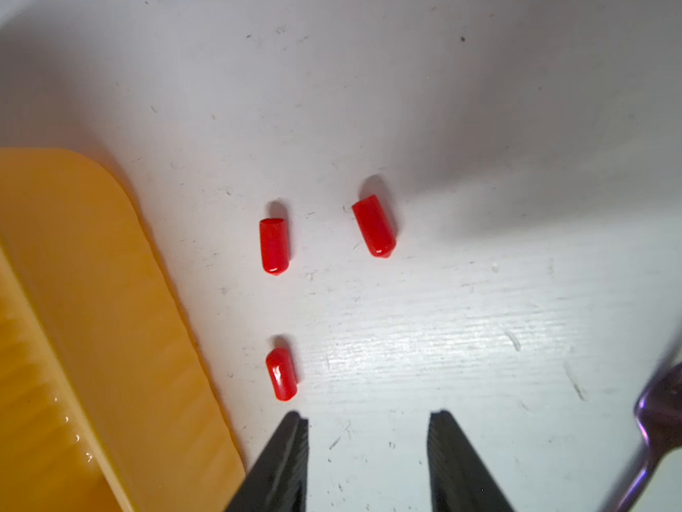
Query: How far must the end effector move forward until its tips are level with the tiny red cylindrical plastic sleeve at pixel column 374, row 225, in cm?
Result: 6.4 centimetres
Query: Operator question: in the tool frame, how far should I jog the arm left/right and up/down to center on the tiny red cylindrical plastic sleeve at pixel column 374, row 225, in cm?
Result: 0.4 centimetres to the right / 2.6 centimetres up
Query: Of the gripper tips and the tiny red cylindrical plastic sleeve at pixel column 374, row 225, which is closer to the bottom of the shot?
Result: the gripper tips
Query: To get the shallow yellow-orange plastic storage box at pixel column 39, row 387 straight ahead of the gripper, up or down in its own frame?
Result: down
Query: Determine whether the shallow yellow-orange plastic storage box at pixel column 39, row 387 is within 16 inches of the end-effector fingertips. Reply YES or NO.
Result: YES
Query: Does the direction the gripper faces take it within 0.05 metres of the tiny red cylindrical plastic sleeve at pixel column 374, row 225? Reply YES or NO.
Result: YES
